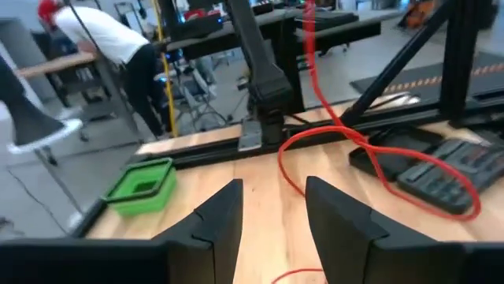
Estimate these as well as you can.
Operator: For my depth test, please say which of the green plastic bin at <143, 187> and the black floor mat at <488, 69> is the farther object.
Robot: My answer is the black floor mat.
